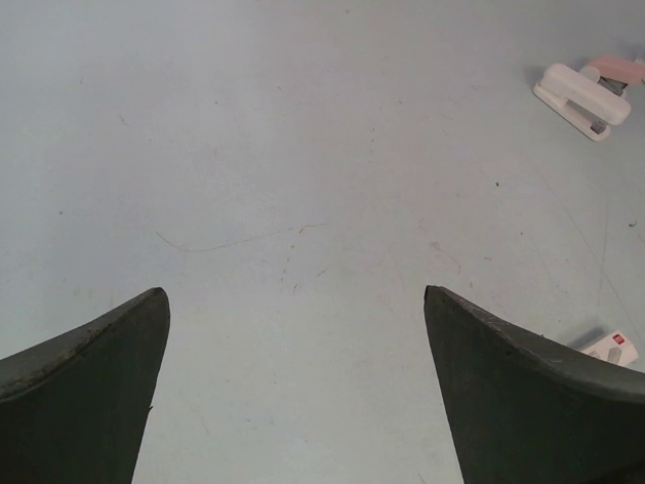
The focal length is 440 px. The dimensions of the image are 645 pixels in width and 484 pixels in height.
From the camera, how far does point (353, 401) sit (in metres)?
0.379

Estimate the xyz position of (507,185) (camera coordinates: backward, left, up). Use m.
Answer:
(-0.502, -0.205, 0.064)

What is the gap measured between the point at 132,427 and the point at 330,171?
0.384m

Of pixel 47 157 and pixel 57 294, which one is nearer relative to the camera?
pixel 57 294

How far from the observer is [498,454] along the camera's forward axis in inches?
3.78

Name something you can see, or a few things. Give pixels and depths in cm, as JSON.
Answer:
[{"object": "pink stapler", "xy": [617, 70], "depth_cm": 55.9}, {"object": "white stapler", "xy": [581, 95], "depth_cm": 52.9}]

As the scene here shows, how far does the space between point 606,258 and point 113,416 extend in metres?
0.518

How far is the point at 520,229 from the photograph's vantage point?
48.0cm

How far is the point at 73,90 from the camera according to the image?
1.530ft

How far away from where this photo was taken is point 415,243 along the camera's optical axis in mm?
453

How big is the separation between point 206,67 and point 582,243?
464 millimetres

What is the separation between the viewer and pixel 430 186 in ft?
1.591

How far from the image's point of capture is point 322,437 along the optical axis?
0.363 m

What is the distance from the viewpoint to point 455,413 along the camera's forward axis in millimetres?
122

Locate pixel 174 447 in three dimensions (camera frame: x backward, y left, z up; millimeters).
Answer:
(-342, 117, -163)

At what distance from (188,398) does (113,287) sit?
120mm

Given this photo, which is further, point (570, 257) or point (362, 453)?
point (570, 257)

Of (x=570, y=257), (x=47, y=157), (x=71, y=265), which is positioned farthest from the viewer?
(x=570, y=257)
